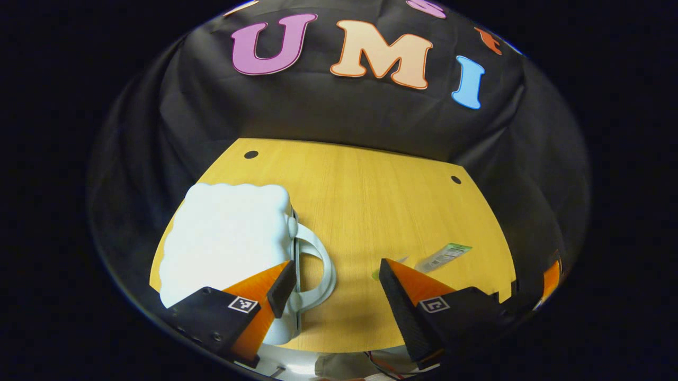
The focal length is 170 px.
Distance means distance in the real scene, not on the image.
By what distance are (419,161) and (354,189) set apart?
1.216 ft

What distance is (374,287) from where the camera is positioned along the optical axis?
0.256m

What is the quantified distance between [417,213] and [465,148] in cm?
53.2

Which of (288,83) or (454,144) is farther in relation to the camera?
(454,144)

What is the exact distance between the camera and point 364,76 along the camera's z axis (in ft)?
1.290

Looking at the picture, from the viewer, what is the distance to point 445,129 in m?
0.533

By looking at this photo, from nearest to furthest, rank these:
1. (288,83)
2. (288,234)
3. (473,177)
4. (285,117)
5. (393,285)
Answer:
(393,285), (288,234), (288,83), (285,117), (473,177)

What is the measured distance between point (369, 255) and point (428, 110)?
1.869 feet

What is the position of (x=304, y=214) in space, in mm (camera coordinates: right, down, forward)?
(-73, 49, 352)

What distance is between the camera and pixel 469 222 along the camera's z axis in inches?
15.48

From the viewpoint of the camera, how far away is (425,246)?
1.070 ft

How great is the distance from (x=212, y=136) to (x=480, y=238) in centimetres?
106.2

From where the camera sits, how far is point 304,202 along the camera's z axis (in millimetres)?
372

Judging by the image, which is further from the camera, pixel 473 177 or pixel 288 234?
pixel 473 177

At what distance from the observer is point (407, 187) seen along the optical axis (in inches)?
18.29

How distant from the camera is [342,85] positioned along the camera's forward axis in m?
0.422

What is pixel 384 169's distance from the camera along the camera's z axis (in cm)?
51.8

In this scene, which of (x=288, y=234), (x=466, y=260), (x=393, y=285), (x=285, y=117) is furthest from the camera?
(x=285, y=117)

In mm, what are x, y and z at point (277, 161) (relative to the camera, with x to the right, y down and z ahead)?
(-176, -106, 462)

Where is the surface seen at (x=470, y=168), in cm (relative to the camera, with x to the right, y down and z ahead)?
(64.3, -14.3, 63.9)

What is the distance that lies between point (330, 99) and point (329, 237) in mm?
458

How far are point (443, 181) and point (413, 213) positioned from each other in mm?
256

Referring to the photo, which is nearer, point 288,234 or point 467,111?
point 288,234
